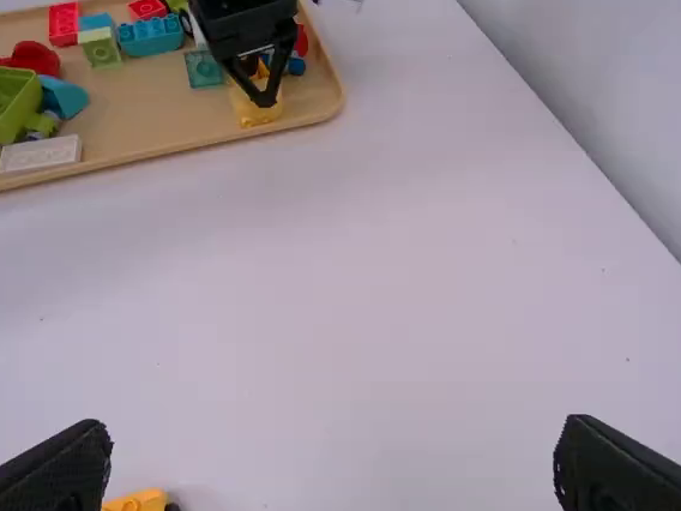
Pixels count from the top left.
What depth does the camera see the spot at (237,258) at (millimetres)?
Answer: 364 millimetres
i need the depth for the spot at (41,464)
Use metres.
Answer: 0.072 metres
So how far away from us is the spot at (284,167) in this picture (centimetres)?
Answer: 41.6 centimetres
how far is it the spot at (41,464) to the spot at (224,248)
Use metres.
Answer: 0.302 metres
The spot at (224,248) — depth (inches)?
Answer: 14.5 inches
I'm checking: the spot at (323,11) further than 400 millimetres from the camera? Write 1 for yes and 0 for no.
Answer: 1
